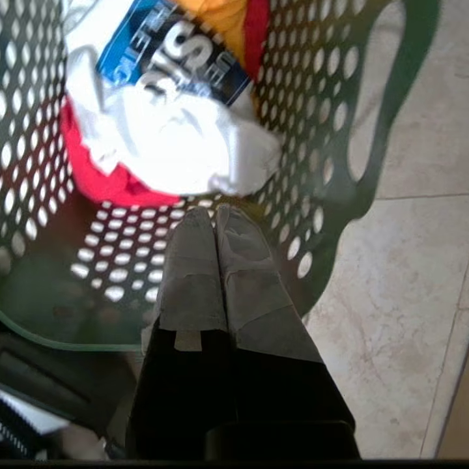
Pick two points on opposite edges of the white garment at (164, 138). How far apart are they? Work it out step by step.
Actual size: about 22.5 cm
Opposite edges: (71, 98), (265, 181)
Apparent size = sqrt((265 - 71)^2 + (181 - 98)^2) = 211 px
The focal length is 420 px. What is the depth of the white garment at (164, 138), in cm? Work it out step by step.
Depth = focal length * actual size / apparent size = 420 * 22.5 / 211 = 44.8 cm
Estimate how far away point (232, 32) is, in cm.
45.6
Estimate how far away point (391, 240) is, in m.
0.651
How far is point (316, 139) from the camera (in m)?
0.339
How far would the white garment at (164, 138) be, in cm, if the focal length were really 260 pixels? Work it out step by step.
Depth = focal length * actual size / apparent size = 260 * 22.5 / 211 = 27.7 cm
